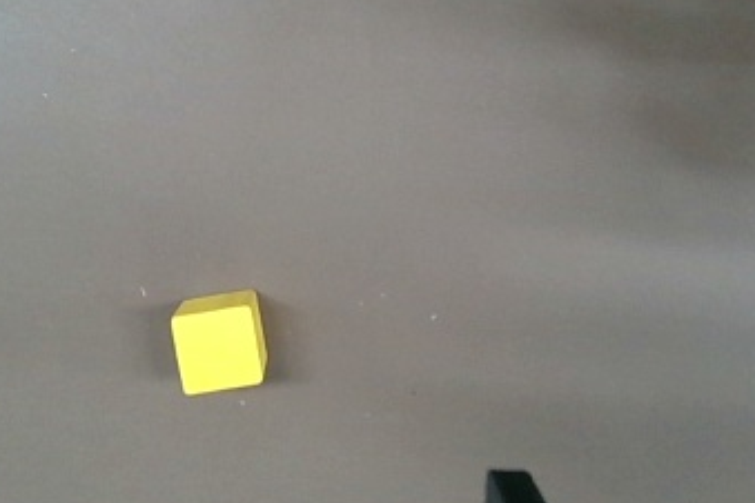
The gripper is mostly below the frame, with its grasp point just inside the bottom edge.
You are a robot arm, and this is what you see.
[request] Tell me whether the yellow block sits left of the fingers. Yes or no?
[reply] Yes.
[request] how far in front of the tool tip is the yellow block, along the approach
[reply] 34.6 centimeters.
